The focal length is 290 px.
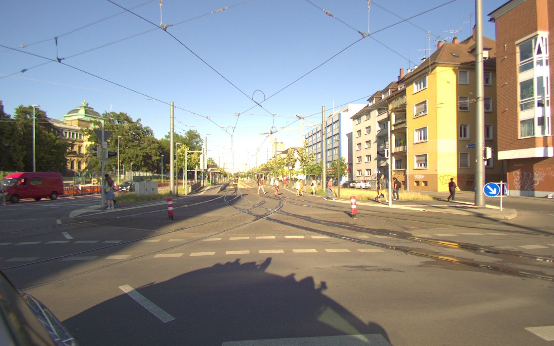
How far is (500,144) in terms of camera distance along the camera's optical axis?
2657 centimetres

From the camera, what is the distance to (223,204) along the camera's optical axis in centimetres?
1844

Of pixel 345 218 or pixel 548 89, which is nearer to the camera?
pixel 345 218

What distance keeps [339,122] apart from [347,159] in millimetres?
9392

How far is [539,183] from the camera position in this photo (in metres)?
24.1

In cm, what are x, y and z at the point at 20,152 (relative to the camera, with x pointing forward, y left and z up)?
(6055, 5302, 400)

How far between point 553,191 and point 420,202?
1345cm

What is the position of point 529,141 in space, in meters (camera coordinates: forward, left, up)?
(24.02, -21.43, 2.45)

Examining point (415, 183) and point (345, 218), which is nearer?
point (345, 218)

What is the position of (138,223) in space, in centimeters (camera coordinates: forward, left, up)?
(1044, 486, -180)

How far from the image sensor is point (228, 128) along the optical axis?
21842mm

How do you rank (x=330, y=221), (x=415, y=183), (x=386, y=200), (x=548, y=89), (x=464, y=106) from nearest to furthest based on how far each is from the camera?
(x=330, y=221) → (x=386, y=200) → (x=548, y=89) → (x=464, y=106) → (x=415, y=183)

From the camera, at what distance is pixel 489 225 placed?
9.59 metres

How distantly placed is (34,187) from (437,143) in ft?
135

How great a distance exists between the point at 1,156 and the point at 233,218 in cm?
8144

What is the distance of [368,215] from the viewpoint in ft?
40.9

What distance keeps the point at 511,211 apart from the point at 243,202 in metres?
14.6

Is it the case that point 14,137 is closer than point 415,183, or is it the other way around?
point 415,183

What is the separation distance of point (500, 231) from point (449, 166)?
98.0 feet

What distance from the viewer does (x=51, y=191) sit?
1028 inches

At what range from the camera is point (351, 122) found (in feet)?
238

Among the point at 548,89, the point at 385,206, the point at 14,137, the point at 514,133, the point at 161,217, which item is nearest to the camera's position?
the point at 161,217

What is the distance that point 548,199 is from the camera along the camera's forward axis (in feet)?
73.0
